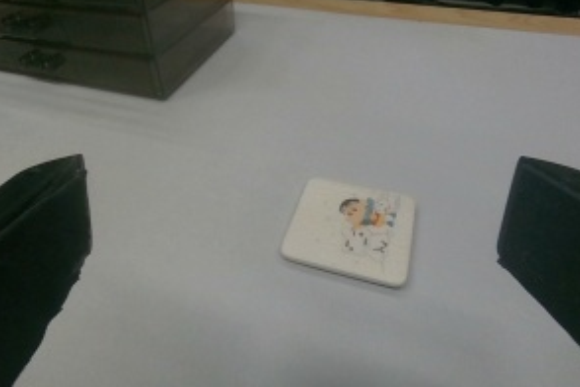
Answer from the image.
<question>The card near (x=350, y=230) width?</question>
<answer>Something like 6 centimetres.</answer>
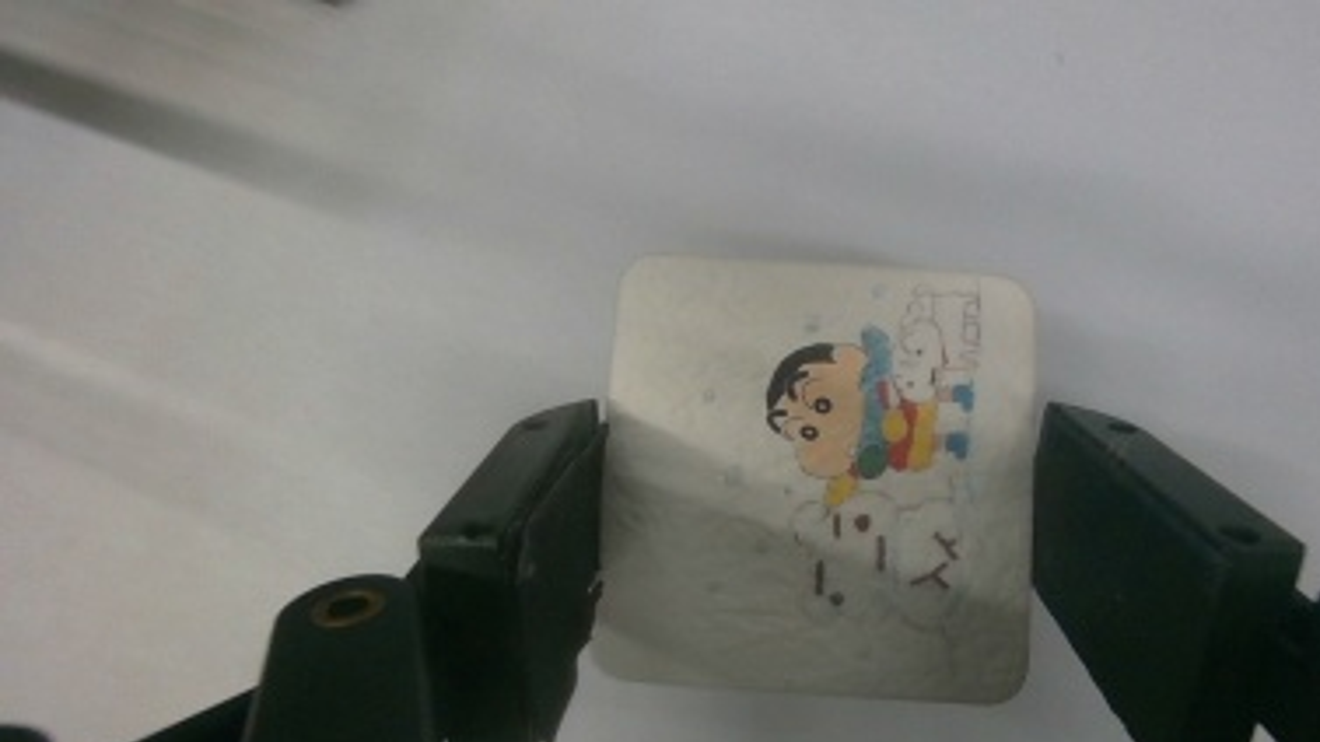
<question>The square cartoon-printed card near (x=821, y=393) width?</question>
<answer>Something like 5 centimetres.</answer>
